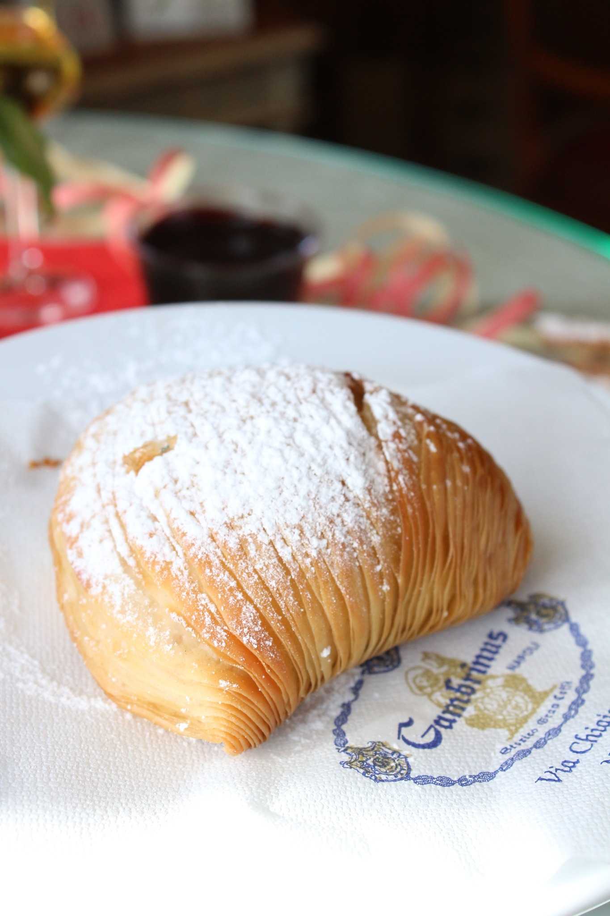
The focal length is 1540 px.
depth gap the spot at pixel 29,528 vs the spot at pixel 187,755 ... 2 inches
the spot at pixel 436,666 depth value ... 14 inches
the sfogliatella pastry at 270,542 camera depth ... 13 inches
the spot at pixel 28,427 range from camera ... 16 inches
